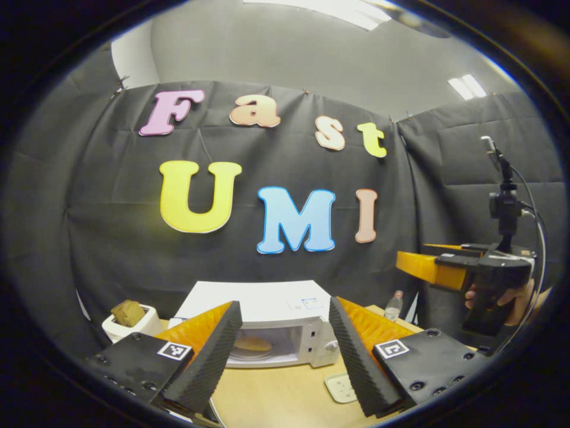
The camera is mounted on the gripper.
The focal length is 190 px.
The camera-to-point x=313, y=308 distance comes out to 44.3 cm.
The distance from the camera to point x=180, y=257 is 66.7 cm.
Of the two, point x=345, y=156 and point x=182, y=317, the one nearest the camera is point x=182, y=317.
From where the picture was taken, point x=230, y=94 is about 81.1 cm away.
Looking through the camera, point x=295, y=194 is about 88.3 cm away.
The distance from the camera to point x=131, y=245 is 58.1 cm.
